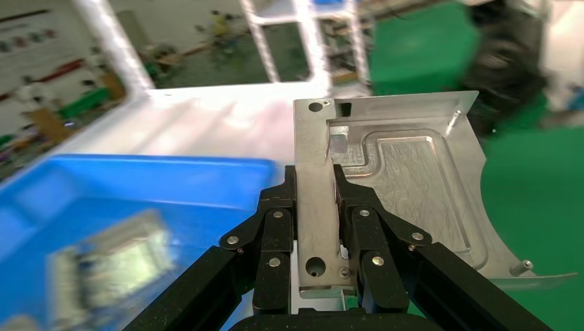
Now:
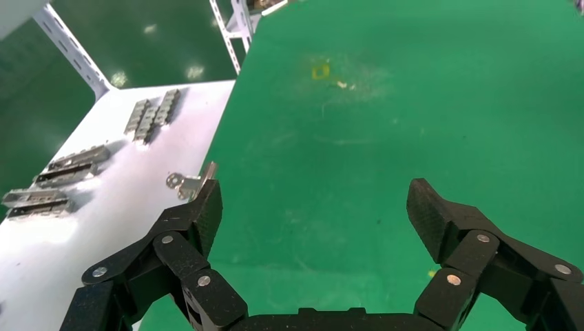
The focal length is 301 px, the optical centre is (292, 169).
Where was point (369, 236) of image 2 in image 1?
out of view
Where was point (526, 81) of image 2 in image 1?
out of view
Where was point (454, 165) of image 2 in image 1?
out of view
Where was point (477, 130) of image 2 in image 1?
out of view
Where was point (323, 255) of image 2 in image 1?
out of view
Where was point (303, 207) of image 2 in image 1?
out of view
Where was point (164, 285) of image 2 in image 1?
on the gripper
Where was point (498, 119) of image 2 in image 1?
out of view
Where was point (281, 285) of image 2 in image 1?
out of view
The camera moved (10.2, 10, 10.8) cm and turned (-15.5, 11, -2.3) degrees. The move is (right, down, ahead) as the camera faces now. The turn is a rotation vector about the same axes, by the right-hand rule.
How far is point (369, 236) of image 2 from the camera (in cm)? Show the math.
In image 1: out of view, so can't triangulate
Depth by eye ≈ 33.6 cm
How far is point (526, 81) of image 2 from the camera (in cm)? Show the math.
In image 1: out of view, so can't triangulate
Depth by eye ≈ 44.4 cm
